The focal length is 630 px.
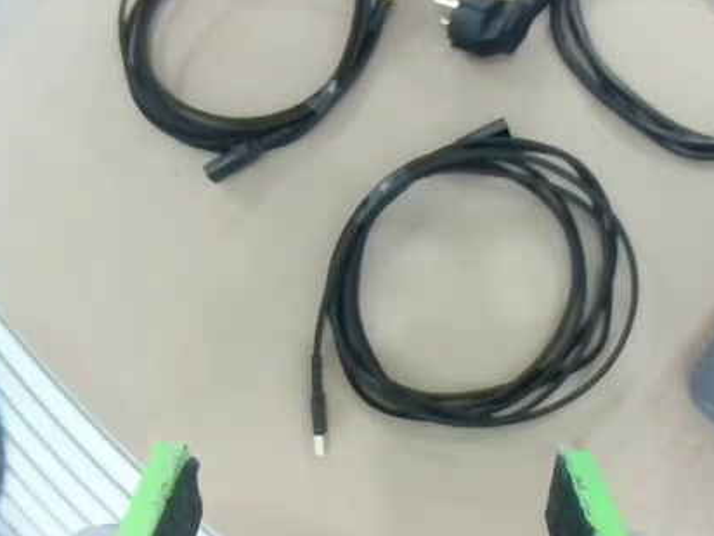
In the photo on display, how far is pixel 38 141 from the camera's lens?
403mm

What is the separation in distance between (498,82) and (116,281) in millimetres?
267

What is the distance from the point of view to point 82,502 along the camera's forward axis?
0.553 meters

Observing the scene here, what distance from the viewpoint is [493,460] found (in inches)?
13.72

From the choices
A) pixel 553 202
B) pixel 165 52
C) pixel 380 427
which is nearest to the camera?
pixel 553 202

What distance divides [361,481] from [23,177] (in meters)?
0.309

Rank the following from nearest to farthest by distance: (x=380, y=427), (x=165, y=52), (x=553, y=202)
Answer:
(x=553, y=202) → (x=380, y=427) → (x=165, y=52)

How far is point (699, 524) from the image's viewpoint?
0.327 metres

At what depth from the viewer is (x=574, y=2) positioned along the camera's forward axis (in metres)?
0.337

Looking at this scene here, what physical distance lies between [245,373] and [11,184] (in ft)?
0.729

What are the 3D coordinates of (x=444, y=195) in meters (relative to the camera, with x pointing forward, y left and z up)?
(0.358, -0.050, 0.042)

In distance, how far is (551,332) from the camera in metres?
0.345

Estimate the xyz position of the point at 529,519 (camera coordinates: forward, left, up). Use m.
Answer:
(0.344, -0.100, -0.149)

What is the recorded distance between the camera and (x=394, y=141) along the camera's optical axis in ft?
1.192

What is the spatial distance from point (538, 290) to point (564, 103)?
112mm

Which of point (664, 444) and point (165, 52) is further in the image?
point (165, 52)

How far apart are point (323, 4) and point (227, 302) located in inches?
7.60

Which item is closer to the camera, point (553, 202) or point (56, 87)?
point (553, 202)

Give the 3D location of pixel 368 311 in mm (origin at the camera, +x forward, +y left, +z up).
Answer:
(362, -6, -25)

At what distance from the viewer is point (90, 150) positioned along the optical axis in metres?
0.395

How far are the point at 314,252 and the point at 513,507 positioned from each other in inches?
7.52

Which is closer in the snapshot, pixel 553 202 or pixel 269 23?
pixel 553 202

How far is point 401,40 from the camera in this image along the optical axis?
14.36 inches
